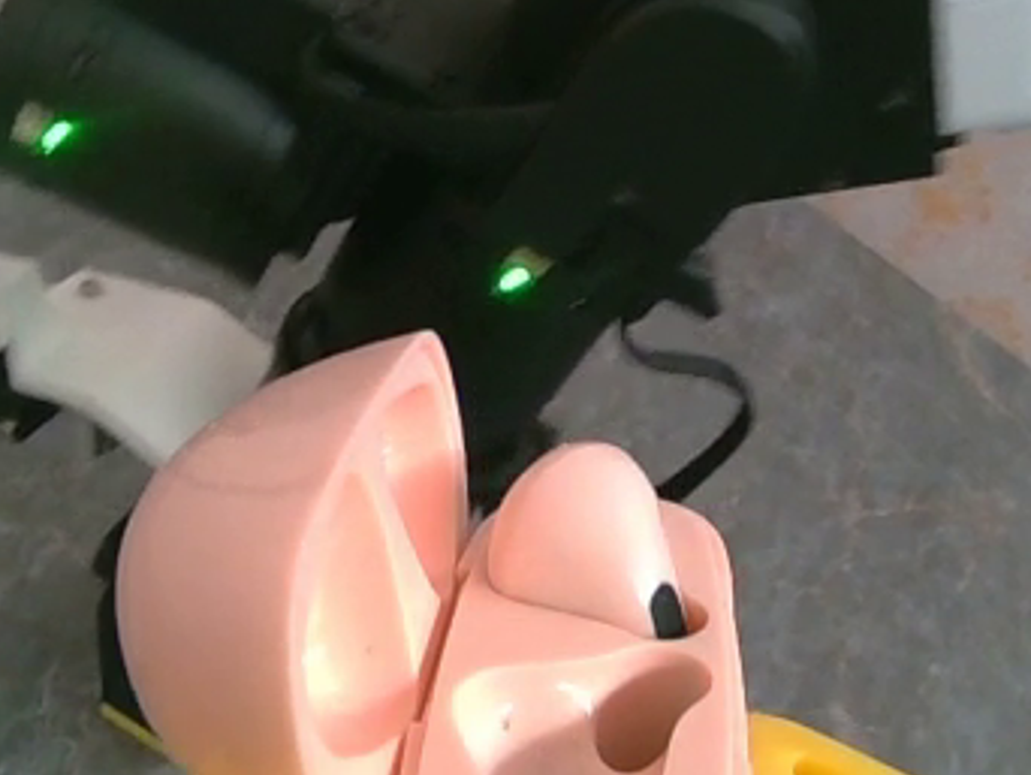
If someone pokes the left side of the lid from the camera's perspective, does it slide closer or farther with respect to the pink earbud @ 577,547?
[a] closer
[b] farther
a
Someone behind the camera has a finger on the pink earbud @ 577,547. Should I tell them to slide it right or left to reach the lid?
[a] right
[b] left
b
